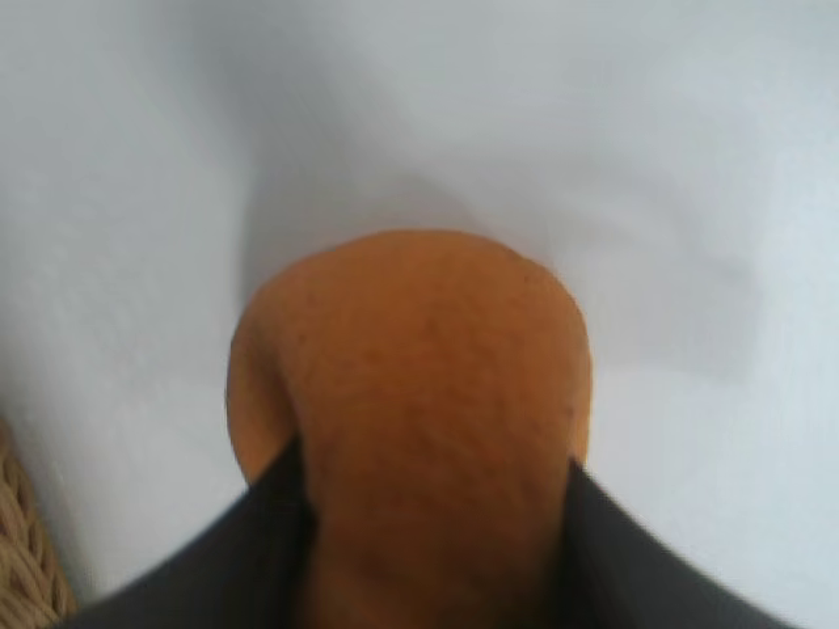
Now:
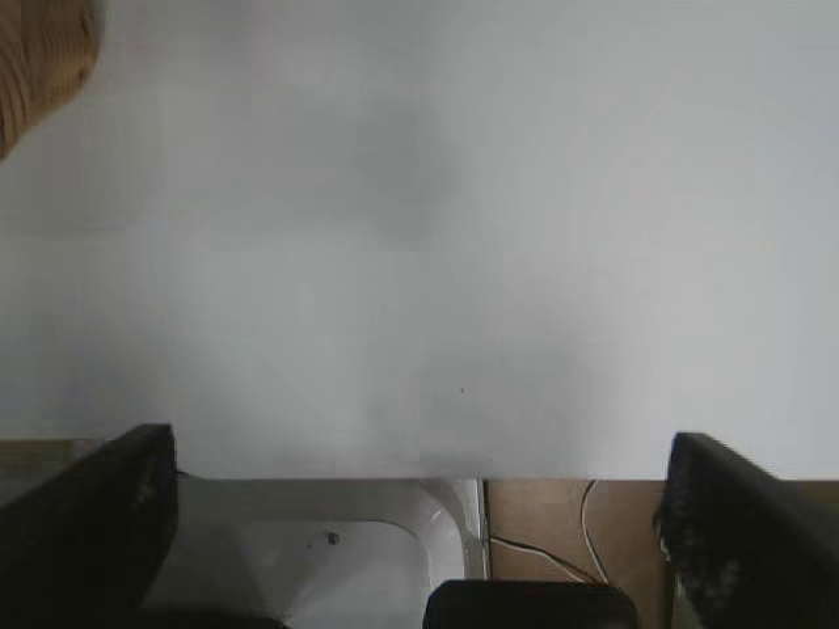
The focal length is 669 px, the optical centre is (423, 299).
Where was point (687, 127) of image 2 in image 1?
out of view
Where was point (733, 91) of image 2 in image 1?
out of view
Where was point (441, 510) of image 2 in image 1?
out of view
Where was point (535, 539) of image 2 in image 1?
out of view
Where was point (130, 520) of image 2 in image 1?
on the gripper
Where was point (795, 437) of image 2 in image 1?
out of view
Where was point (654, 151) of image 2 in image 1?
out of view
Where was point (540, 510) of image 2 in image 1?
out of view
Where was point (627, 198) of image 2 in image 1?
out of view
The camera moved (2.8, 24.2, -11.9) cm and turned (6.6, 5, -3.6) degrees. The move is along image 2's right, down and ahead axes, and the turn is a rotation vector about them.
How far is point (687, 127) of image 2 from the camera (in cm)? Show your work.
Match in image 1: out of view, so can't triangulate
Depth ≈ 29.8 cm
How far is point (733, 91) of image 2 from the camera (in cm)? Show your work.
Match in image 1: out of view, so can't triangulate
Depth ≈ 29.3 cm
